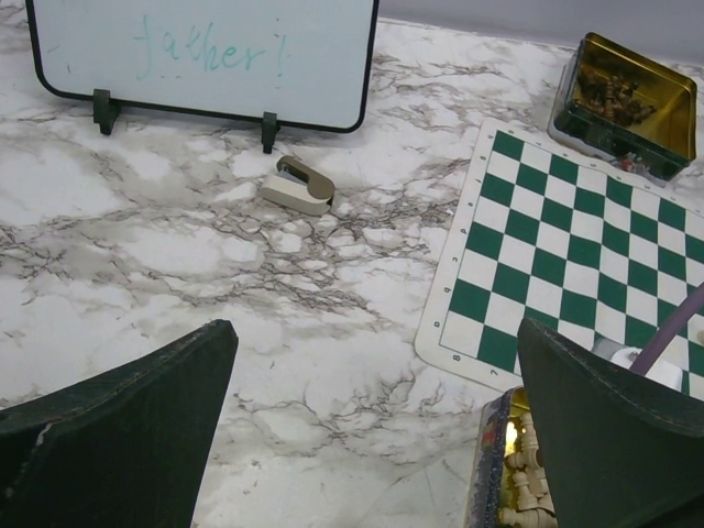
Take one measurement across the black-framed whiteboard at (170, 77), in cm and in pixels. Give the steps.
Real span ≈ 29.9 cm
Edges: (37, 77), (369, 77)
Apparent span = 369 - 37 = 332 px
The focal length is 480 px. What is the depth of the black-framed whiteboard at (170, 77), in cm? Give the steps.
Distance from the camera = focal length × real span / apparent span = 480 × 29.9 / 332 = 43.2 cm
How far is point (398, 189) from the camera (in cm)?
50.4
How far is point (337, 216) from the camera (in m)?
0.470
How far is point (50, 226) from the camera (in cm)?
39.8
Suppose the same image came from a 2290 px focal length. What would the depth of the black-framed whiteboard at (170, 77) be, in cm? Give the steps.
Distance from the camera = focal length × real span / apparent span = 2290 × 29.9 / 332 = 206.2 cm
